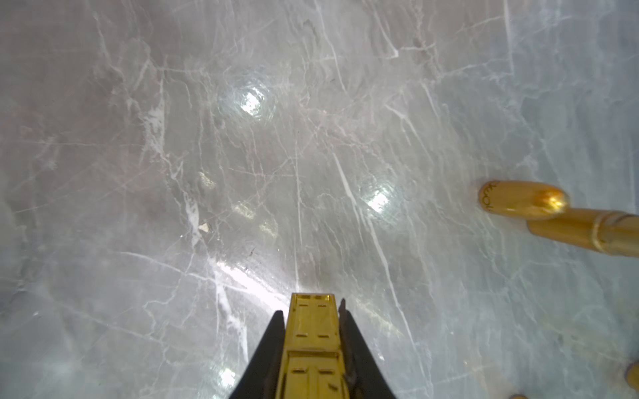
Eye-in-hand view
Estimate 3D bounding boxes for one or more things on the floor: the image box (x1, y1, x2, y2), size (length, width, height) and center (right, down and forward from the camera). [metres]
gold metal tube: [479, 181, 570, 220], [0.017, 0.016, 0.037], [0.105, -0.001, 0.123] m

